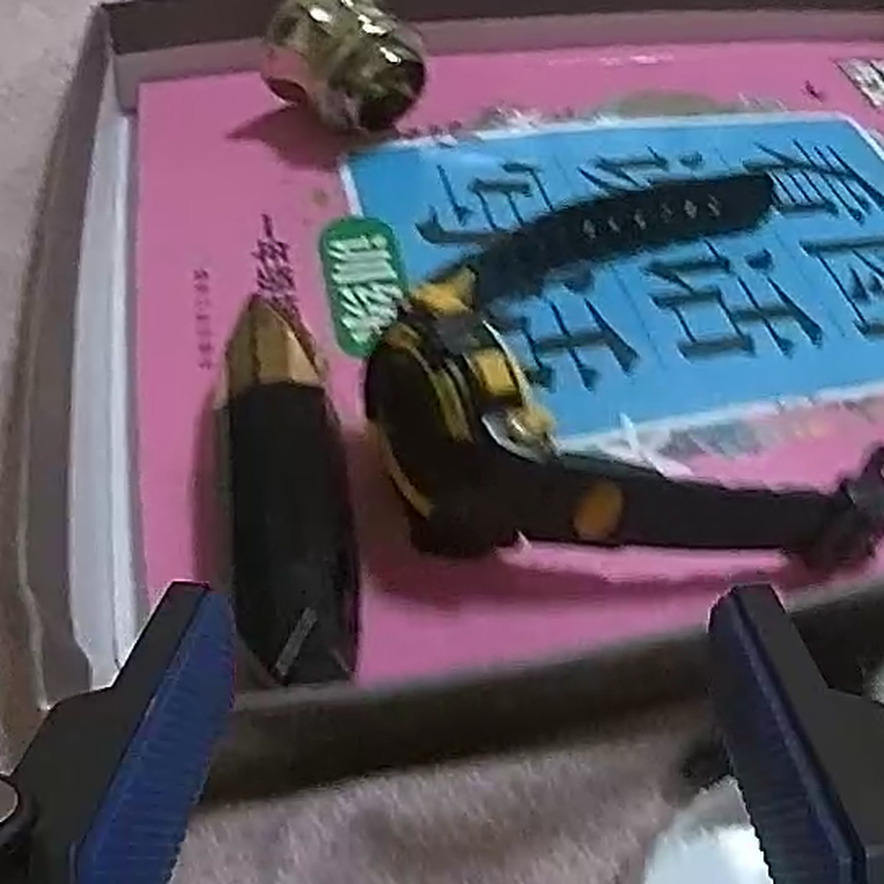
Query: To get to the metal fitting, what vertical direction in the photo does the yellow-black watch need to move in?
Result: Up.
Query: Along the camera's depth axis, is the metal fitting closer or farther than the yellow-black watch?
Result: Farther.
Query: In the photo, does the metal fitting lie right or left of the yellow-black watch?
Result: Left.
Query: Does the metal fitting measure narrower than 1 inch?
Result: No.
